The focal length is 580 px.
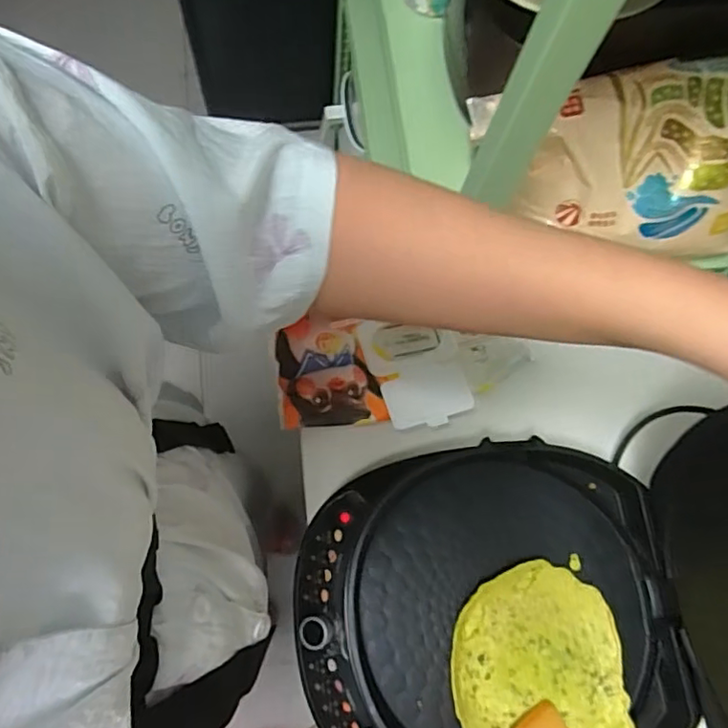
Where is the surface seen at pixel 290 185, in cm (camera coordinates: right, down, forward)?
(-3.8, -9.1, 29.5)

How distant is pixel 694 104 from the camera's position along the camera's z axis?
57.9 centimetres

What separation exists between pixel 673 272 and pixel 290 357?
38.5cm

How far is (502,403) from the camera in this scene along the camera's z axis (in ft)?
2.097

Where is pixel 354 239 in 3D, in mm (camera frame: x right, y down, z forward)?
(-6, -65, 305)

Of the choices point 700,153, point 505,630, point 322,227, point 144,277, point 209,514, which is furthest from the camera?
point 700,153

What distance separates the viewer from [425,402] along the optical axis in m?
0.596

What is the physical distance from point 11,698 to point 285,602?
1159 mm

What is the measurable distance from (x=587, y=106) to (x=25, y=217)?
53.0 centimetres

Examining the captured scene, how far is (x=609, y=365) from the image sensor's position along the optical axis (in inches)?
25.17

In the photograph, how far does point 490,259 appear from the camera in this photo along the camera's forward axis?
0.293m

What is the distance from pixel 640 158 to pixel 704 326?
39.7cm

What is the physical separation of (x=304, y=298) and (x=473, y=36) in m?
0.509

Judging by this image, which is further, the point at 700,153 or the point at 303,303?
the point at 700,153

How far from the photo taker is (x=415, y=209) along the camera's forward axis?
0.297 metres

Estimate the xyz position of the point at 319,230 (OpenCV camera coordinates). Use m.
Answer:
(-0.024, -0.069, 0.300)

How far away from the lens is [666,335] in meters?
0.272

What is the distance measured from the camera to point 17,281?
20.5 cm

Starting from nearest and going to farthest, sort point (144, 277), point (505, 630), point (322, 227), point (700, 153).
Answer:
point (144, 277) → point (322, 227) → point (505, 630) → point (700, 153)

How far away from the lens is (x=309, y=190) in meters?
0.296

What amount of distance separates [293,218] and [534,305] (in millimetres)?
129

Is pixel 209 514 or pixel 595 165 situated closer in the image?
pixel 209 514

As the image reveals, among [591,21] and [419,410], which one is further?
[419,410]
